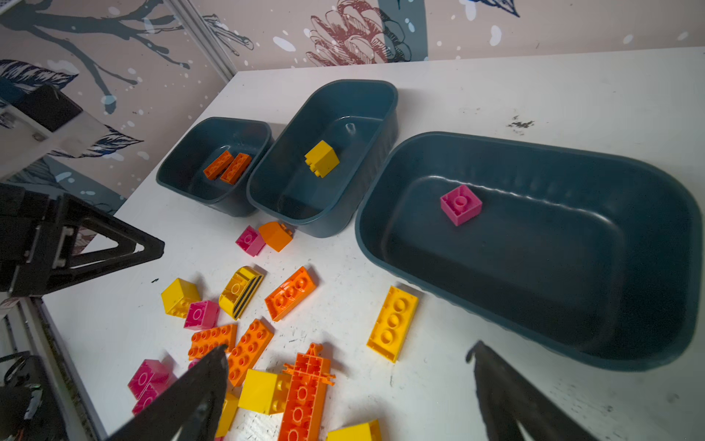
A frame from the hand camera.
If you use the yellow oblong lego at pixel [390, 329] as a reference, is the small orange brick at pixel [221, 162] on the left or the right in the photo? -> Left.
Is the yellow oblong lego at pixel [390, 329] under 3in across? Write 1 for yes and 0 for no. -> 1
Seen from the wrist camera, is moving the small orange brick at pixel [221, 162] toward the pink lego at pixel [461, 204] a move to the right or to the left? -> Right.
